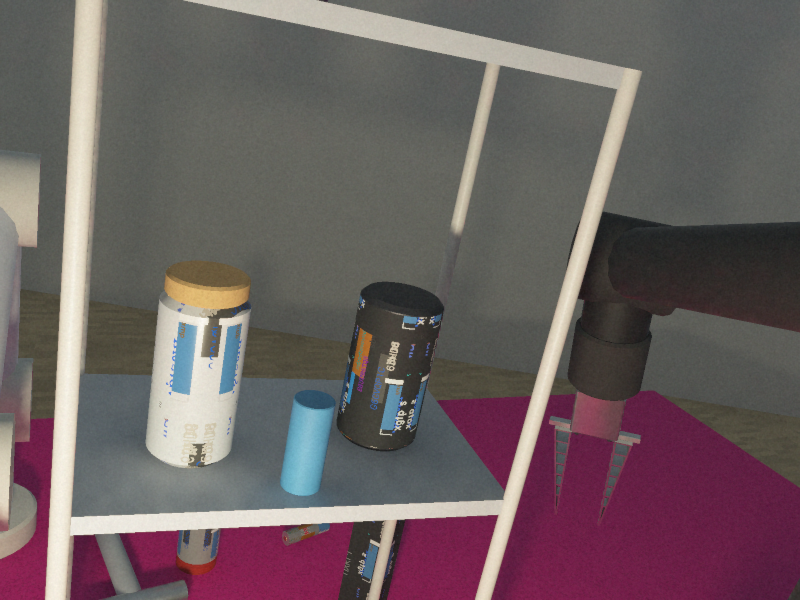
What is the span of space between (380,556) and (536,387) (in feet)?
1.16

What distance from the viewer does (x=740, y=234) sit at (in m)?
0.48

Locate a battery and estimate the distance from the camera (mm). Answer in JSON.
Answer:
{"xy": [303, 532], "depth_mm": 976}

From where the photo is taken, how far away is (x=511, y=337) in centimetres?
325.6

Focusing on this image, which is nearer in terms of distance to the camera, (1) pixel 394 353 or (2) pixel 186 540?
(1) pixel 394 353

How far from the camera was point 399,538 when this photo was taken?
0.87 meters

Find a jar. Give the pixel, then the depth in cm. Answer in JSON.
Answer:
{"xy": [198, 363], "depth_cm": 48.9}

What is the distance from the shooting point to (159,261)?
3088mm

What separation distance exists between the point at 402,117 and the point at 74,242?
2.64 m

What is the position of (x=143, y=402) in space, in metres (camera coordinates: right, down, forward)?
(-0.203, 0.081, 0.593)

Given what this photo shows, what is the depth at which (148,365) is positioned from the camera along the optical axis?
2689mm

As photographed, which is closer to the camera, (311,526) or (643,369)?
(643,369)

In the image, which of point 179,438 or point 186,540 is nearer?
point 179,438

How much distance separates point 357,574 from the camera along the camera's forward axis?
86.7 cm

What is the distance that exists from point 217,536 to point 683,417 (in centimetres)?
109.6

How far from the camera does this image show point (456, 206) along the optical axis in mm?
671

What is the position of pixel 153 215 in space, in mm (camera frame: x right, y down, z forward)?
(-992, -340, 3024)

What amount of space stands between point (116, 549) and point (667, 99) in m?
2.71

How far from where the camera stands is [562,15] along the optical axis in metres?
2.83
